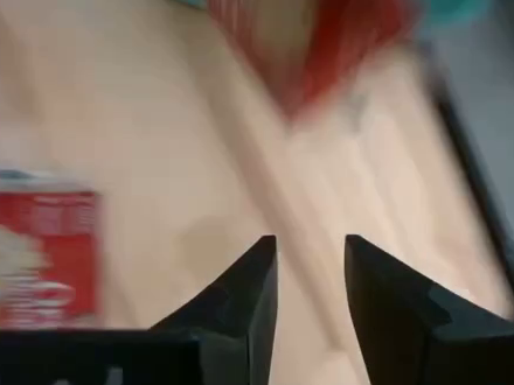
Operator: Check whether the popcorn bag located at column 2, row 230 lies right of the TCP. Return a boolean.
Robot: false
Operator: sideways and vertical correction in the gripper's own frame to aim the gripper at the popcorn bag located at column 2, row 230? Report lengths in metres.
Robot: Shift 0.175 metres to the left and 0.049 metres down.
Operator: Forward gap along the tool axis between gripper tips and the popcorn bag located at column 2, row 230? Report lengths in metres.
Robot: Close to 0.103 metres.
